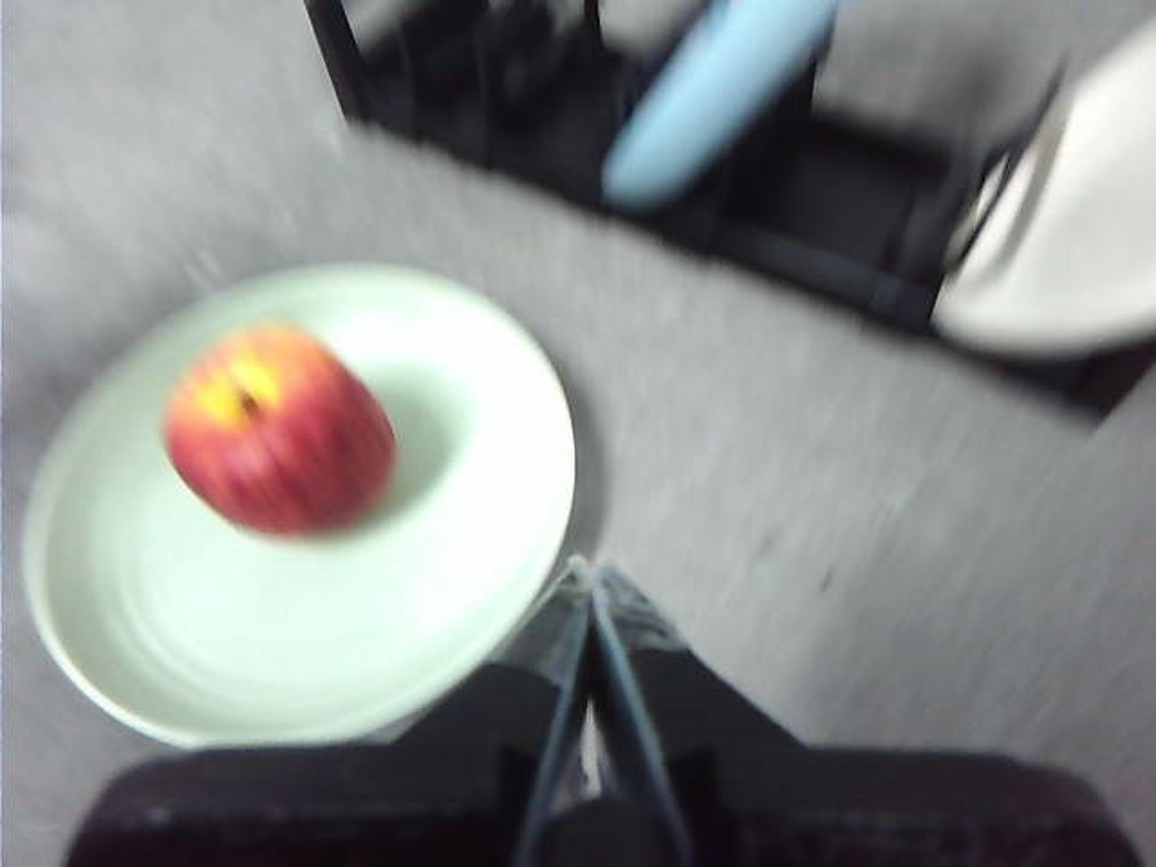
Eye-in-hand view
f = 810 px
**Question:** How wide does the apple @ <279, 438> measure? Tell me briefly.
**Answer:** Side to side, the width of the apple @ <279, 438> is about 76 mm.

